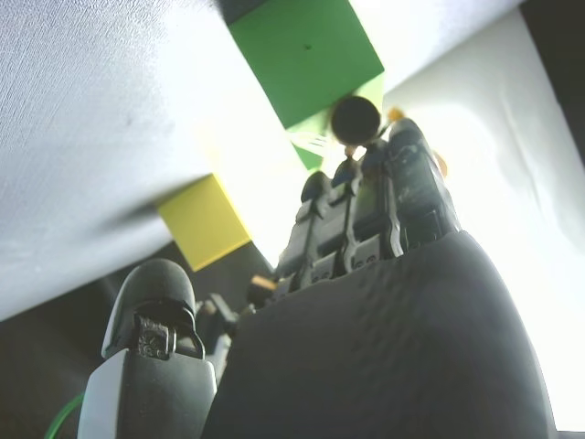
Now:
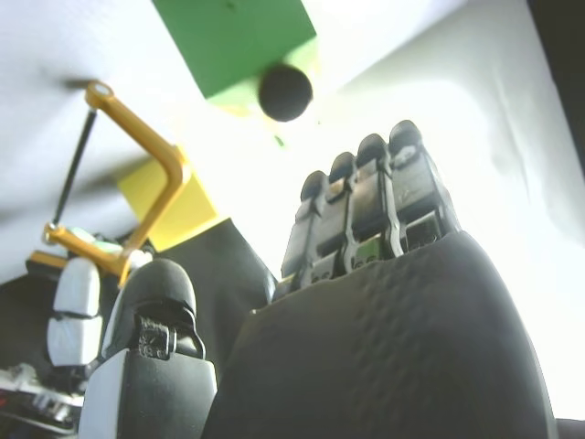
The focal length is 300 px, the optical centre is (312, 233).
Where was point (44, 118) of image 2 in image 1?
[119, 157]
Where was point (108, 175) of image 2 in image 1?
[149, 201]
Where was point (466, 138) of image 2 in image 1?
[477, 157]
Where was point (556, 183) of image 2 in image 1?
[566, 197]
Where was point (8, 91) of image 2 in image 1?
[100, 138]
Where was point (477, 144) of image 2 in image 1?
[487, 162]
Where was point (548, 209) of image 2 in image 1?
[560, 223]
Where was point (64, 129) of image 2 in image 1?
[131, 165]
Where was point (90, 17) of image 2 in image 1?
[176, 80]
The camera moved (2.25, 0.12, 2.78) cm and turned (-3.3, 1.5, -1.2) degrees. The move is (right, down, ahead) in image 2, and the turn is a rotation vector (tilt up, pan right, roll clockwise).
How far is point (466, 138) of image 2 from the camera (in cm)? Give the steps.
Match in image 1: (477, 157)
Lens distortion: small
Without the rotation = (477, 157) rotated by (3.3, -1.5, 1.2) degrees = (471, 143)
Parallax in x = 471 - 466 = 5 px, too small to triangulate
Estimated depth ≈ 54.6 cm
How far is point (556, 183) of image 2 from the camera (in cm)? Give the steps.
Match in image 1: (566, 197)
Lens distortion: small
Without the rotation = (566, 197) rotated by (3.3, -1.5, 1.2) degrees = (556, 185)
Parallax in y = 185 - 183 = 2 px, too small to triangulate
Estimated depth ≈ 52.3 cm
